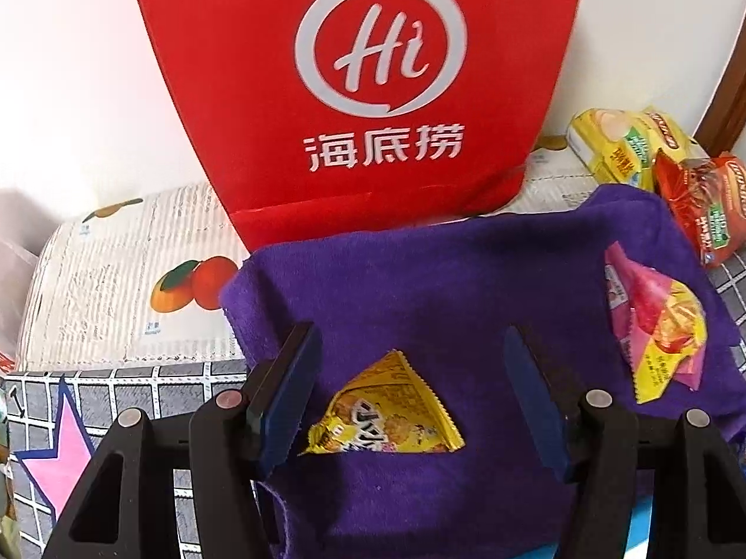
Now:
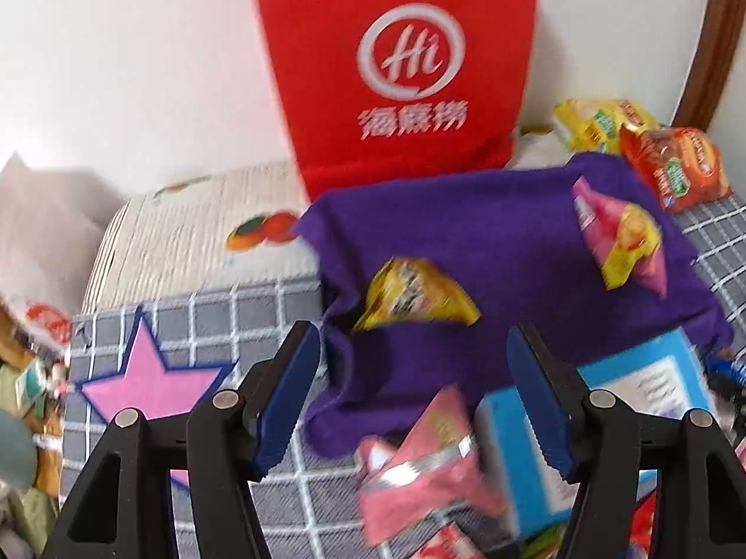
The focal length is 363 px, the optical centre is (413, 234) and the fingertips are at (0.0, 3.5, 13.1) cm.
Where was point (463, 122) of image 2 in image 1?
[458, 150]
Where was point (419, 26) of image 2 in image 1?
[394, 7]
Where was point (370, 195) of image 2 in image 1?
[322, 255]
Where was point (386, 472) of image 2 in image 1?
out of view
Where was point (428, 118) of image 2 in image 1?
[407, 144]
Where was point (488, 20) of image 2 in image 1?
[505, 4]
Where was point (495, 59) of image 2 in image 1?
[511, 62]
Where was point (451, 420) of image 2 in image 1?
out of view
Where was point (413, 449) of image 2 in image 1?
out of view
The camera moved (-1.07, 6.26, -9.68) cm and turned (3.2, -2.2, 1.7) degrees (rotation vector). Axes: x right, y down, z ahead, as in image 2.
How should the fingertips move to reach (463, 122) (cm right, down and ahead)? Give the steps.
Same point in image 1: (458, 150)
Lens distortion: too large to triangulate
Depth by eye ≈ 32.3 cm
Right of the camera ≈ 4.7 cm
Down from the camera ≈ -10.4 cm
From the fingertips = (right, down, depth) − fingertips = (4.7, -10.4, 32.3) − (0.0, 3.5, 13.1) = (4.7, -13.9, 19.2) cm
Between the fingers? no
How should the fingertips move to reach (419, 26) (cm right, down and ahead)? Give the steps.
Same point in image 1: (394, 7)
Lens distortion: too large to triangulate
Depth by eye ≈ 24.4 cm
Right of the camera ≈ 0.5 cm
Down from the camera ≈ -15.8 cm
From the fingertips = (right, down, depth) − fingertips = (0.5, -15.8, 24.4) − (0.0, 3.5, 13.1) = (0.5, -19.3, 11.3) cm
Between the fingers? no
